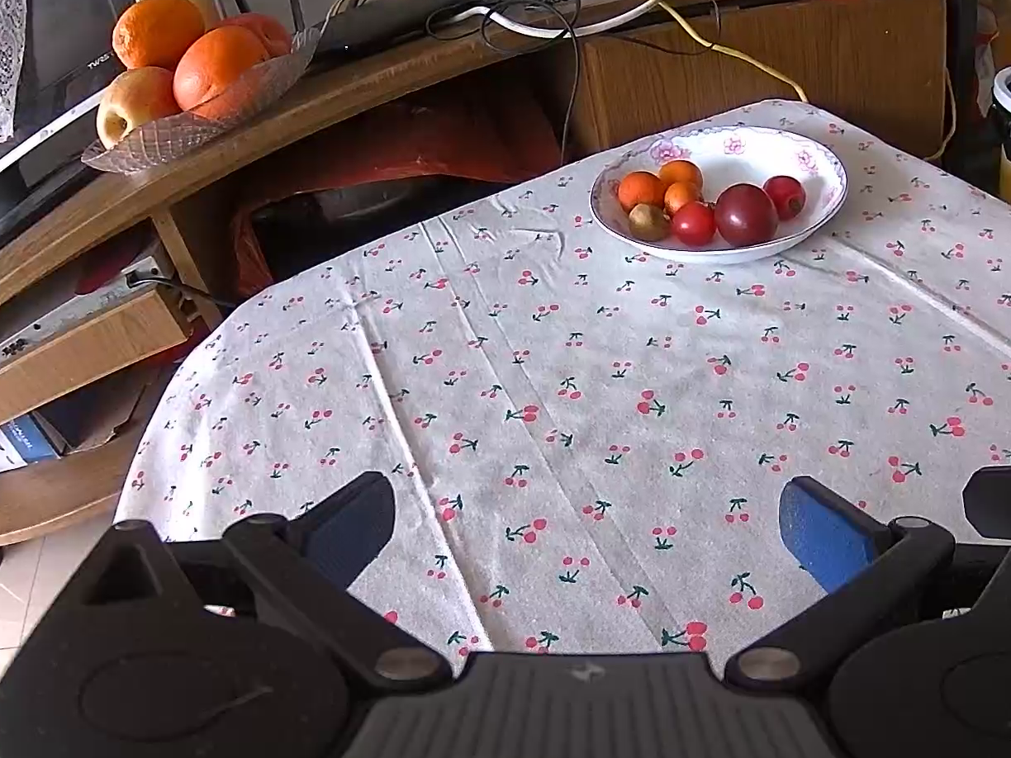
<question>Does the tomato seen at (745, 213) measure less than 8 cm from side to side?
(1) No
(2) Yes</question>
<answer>(2) Yes</answer>
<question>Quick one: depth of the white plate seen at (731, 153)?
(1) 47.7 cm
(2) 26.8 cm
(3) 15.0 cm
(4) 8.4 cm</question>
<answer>(1) 47.7 cm</answer>
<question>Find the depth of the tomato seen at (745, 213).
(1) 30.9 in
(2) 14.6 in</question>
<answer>(2) 14.6 in</answer>
